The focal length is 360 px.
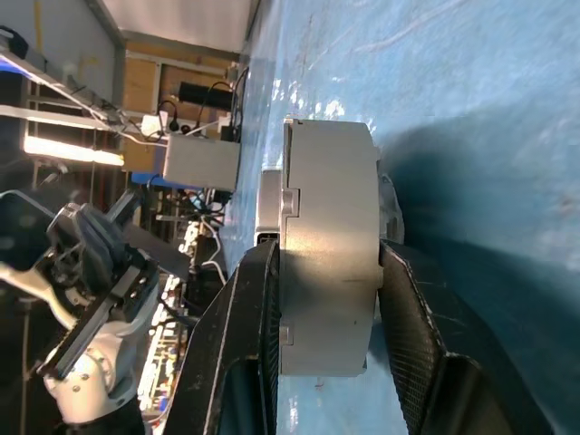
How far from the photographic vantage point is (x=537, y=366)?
7.5cm

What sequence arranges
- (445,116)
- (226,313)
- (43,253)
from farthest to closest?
1. (43,253)
2. (445,116)
3. (226,313)

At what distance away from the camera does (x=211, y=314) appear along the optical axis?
7.0 centimetres

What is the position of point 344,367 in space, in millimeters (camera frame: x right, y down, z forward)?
(16, 40, 97)

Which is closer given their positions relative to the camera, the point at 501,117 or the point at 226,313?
the point at 226,313

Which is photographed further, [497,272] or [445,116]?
[445,116]

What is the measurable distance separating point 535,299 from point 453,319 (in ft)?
0.093

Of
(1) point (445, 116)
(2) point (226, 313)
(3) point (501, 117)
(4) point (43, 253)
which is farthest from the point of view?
(4) point (43, 253)

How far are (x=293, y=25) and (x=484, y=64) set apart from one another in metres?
0.358

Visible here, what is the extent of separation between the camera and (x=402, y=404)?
0.251ft

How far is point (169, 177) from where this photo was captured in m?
0.857

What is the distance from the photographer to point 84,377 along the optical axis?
0.285m

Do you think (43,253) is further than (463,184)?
Yes

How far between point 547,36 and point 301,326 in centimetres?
9.0

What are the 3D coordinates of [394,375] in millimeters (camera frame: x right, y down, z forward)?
(25, 36, 82)

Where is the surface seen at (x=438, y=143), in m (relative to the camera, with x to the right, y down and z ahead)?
(0.050, -0.025, 0.116)

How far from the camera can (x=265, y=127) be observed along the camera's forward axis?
1.611 feet

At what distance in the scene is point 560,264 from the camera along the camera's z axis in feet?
0.238

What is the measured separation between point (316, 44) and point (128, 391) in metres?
0.337

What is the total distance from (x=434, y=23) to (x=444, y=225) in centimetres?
7.6

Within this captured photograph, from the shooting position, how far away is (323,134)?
103 millimetres

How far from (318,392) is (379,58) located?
0.550 feet

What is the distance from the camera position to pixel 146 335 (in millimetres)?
308
